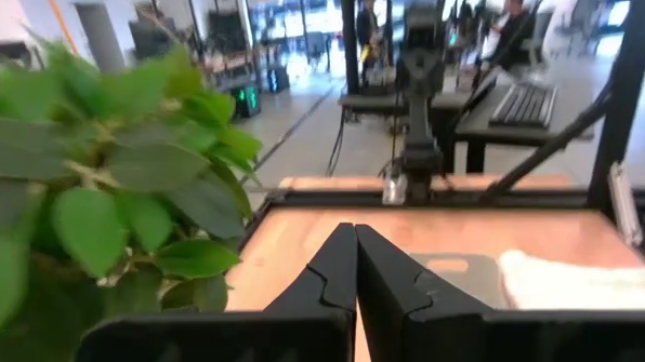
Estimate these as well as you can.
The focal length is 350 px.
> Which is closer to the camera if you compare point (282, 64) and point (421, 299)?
point (421, 299)
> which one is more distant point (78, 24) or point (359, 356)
point (78, 24)
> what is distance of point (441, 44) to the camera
0.55 m
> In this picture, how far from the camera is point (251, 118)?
4.46 m
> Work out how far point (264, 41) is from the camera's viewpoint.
5.04 m
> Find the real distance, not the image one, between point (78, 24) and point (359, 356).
5.93 m
